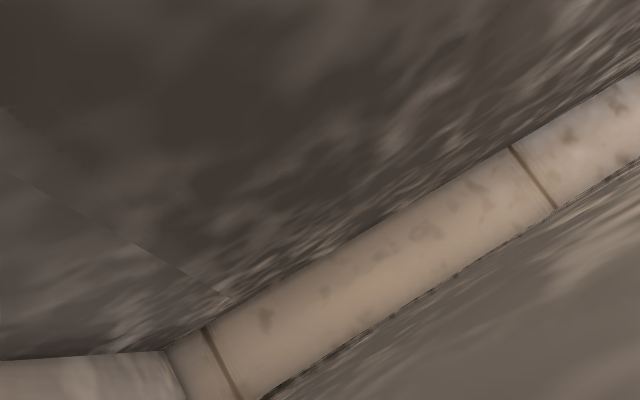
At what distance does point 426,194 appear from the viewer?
23.58 inches

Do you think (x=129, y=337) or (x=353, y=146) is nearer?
(x=353, y=146)

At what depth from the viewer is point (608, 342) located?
7.7 centimetres

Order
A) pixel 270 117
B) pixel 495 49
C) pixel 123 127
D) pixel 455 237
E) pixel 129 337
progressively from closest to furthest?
pixel 123 127, pixel 270 117, pixel 495 49, pixel 129 337, pixel 455 237

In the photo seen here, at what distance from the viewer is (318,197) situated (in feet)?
1.033

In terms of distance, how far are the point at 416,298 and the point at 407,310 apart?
0.366 feet

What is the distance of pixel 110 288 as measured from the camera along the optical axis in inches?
9.65

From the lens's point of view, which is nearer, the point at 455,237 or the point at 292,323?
the point at 292,323

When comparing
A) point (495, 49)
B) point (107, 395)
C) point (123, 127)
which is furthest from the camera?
point (107, 395)

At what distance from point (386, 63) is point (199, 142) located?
3.16 inches

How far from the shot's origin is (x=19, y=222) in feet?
0.471

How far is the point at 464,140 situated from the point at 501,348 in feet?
1.082

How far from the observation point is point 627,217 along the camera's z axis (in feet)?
0.627

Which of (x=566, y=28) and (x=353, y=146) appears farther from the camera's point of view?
(x=566, y=28)

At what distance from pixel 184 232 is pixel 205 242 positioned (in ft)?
0.112

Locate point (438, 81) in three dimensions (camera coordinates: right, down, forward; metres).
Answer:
(0.060, -0.060, 0.241)

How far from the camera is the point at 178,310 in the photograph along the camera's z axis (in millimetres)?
389

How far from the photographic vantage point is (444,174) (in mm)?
533

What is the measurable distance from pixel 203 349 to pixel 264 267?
0.177 metres

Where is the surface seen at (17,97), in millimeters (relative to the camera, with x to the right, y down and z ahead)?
(-64, -22, 101)

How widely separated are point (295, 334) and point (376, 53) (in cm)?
43.2

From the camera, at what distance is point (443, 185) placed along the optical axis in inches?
23.92

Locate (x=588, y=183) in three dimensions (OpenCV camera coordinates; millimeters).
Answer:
(349, -21, 614)
